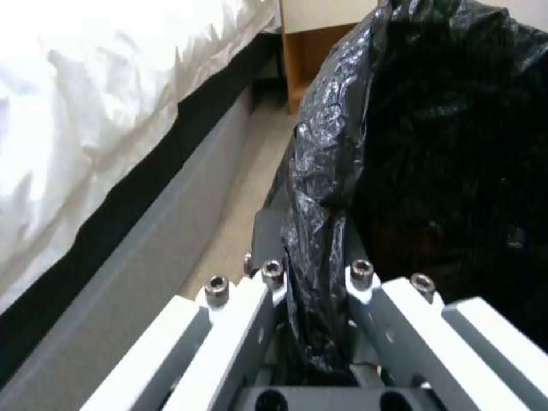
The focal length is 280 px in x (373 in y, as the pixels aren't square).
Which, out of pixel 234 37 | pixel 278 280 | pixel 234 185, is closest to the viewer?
pixel 278 280

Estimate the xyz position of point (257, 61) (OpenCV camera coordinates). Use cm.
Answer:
(-6.7, -44.6, 115.3)

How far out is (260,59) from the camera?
1.195 meters

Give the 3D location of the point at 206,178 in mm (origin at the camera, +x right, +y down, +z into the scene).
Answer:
(-186, -56, 782)

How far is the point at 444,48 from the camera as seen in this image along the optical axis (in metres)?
0.147

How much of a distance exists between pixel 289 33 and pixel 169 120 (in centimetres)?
80.1

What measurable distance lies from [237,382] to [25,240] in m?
0.415

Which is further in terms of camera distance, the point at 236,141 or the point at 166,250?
the point at 236,141

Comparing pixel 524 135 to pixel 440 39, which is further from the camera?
pixel 524 135

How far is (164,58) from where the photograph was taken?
0.546 metres

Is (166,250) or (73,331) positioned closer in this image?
(73,331)

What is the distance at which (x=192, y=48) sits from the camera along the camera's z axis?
0.642 metres

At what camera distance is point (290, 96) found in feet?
4.244

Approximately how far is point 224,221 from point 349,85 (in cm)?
78.3

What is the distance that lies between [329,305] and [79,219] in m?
0.463

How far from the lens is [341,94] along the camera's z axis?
0.110m

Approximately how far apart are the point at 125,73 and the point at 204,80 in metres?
0.290

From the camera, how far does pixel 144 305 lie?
0.577 metres

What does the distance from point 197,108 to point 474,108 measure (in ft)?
2.267

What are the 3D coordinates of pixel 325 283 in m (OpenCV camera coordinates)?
(0.018, 0.020, 0.093)

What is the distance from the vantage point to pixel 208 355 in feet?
0.223

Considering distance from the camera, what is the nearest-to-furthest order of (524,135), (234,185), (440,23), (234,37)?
(440,23) < (524,135) < (234,37) < (234,185)

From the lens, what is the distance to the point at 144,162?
57.2 cm
